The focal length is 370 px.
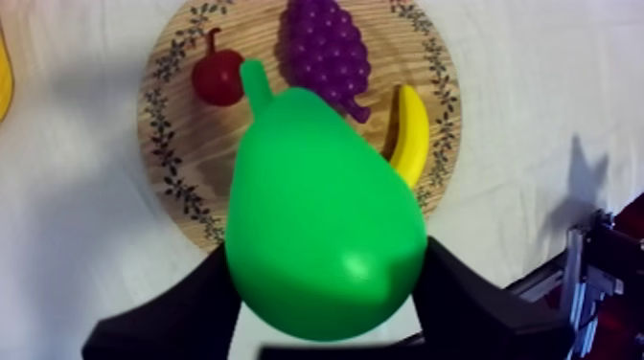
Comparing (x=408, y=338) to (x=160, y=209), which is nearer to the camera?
(x=160, y=209)

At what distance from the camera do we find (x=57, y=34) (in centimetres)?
28.2

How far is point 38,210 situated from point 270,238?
1.150 ft

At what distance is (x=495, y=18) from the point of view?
0.398 m

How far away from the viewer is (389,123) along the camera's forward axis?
15.11 inches

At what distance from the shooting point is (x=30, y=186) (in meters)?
0.304

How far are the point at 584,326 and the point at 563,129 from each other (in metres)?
0.369

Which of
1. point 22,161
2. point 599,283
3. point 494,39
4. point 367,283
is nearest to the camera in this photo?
point 367,283

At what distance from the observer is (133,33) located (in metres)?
0.305

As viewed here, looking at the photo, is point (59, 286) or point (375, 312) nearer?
point (375, 312)

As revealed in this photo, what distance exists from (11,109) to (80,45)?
10.4 centimetres

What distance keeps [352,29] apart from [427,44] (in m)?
0.104

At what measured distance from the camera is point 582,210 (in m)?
0.489

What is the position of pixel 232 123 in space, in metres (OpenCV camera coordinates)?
(-0.085, -0.057, 0.347)

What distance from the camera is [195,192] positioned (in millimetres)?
346

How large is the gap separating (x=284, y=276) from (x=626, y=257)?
55.4cm

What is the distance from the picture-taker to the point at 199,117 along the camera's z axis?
13.19 inches

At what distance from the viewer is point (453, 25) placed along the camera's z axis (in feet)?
1.263

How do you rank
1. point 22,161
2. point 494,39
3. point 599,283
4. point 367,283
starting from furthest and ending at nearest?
point 599,283 → point 494,39 → point 22,161 → point 367,283

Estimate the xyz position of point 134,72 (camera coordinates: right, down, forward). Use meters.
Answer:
(-0.180, -0.107, 0.313)

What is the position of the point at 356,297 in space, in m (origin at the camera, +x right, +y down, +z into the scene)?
(0.010, 0.034, 0.106)

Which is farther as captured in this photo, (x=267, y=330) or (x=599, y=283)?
(x=599, y=283)

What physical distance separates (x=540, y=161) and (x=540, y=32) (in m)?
0.182
